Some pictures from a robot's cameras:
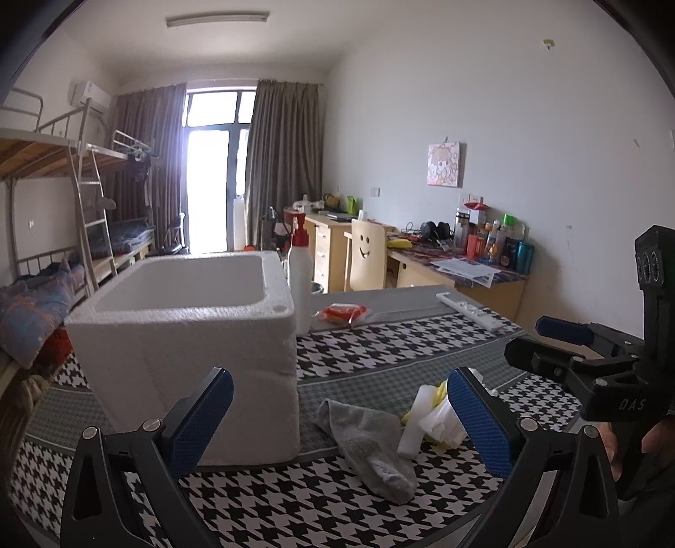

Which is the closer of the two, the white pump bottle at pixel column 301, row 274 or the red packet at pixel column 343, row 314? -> the white pump bottle
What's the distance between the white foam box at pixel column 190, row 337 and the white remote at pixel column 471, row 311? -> 0.546m
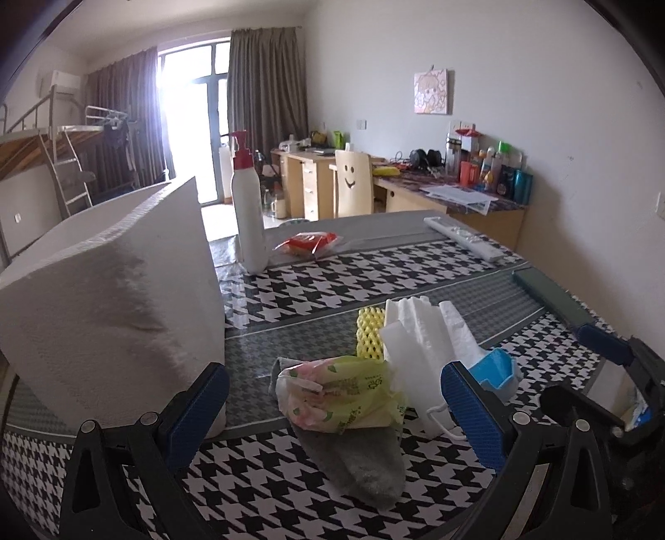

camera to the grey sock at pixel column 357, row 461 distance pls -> 0.135m
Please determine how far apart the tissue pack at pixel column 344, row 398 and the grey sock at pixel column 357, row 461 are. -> 0.044m
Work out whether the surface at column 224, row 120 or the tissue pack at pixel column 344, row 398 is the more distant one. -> the surface at column 224, row 120
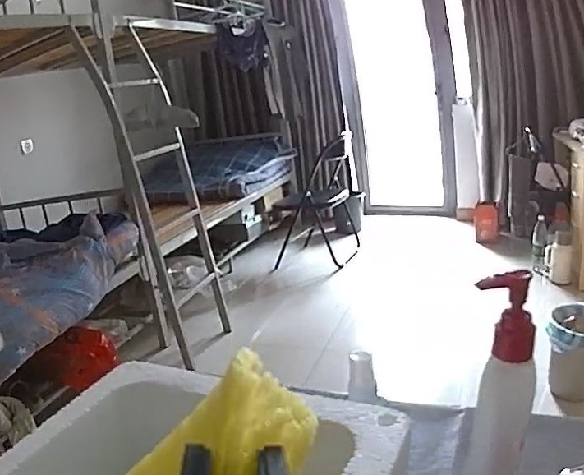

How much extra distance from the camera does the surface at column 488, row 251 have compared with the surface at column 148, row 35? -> 0.639m
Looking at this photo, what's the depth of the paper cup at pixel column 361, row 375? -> 0.344m
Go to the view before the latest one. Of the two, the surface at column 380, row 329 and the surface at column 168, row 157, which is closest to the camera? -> the surface at column 380, row 329
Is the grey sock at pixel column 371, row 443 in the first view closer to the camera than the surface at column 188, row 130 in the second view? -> yes
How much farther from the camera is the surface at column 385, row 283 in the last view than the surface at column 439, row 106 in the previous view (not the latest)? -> 1.597m
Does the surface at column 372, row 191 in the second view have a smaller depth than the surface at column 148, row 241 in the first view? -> yes
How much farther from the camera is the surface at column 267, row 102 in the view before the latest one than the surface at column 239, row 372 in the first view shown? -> 2.630m
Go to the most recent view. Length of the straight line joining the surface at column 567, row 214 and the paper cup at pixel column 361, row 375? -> 2.788m
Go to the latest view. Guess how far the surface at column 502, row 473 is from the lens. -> 0.279m
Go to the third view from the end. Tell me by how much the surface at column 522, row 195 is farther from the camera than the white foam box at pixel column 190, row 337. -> 0.852m
